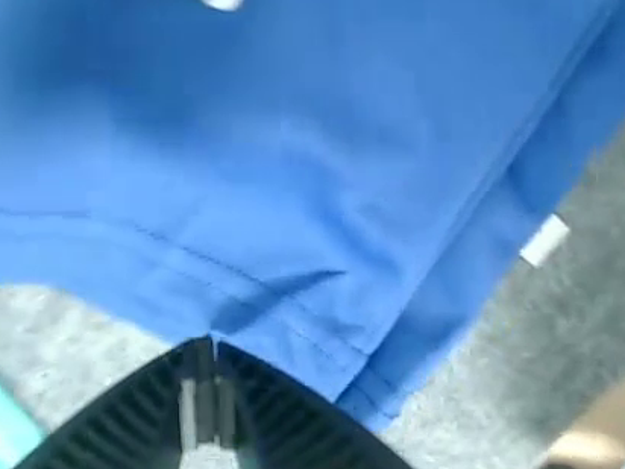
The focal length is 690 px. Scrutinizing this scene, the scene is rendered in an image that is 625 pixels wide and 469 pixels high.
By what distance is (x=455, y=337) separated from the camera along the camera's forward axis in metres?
0.185

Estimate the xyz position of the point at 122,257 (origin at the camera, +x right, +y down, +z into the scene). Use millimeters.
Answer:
(-45, 5, 160)

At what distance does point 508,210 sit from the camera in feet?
0.578

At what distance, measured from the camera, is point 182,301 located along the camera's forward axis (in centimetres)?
16.7

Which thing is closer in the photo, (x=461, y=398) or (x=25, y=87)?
(x=25, y=87)

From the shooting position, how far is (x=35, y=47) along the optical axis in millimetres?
137

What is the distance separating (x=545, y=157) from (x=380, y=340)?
0.196ft

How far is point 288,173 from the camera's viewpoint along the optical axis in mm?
160

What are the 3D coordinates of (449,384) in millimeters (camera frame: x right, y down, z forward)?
(39, 43, 201)

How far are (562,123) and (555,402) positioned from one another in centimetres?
8.5

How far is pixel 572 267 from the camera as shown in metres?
0.192

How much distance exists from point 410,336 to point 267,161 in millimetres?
62

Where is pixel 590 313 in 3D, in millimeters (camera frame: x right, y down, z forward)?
(75, 21, 198)

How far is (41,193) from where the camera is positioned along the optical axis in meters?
0.149

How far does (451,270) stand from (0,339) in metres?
0.119

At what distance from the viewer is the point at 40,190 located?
14.9cm

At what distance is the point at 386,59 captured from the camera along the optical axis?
0.155 m

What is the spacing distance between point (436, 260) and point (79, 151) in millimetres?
90

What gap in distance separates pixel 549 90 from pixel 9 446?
6.39 inches

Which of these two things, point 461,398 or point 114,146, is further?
point 461,398
